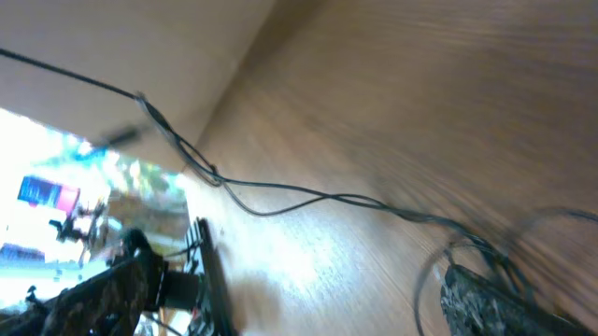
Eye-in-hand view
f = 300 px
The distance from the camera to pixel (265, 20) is 90.2 cm.
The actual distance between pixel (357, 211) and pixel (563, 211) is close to 18.6 cm.
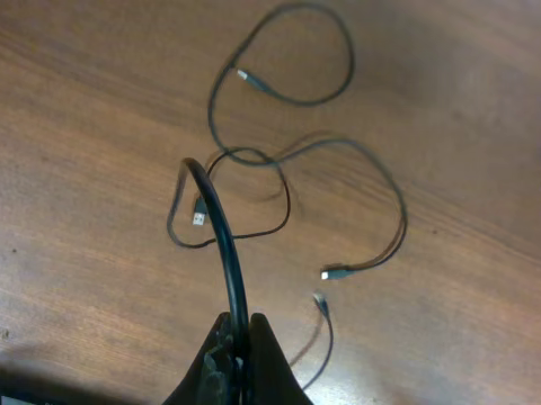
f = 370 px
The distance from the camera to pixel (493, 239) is 51.3 cm.
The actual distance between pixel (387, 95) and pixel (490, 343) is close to 35.6 cm.
